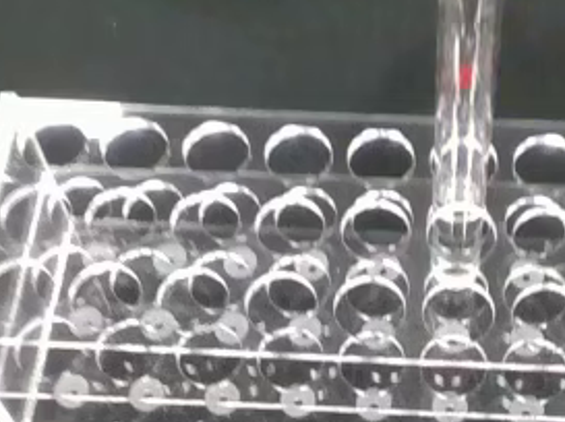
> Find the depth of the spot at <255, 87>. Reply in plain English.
0.467 meters from the camera.
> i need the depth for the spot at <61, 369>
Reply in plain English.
Approximately 0.383 meters.
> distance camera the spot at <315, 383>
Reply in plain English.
Maybe 0.368 meters.
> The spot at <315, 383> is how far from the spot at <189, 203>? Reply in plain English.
I get 0.066 meters.
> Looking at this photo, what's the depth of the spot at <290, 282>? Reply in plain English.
Its depth is about 0.370 meters.
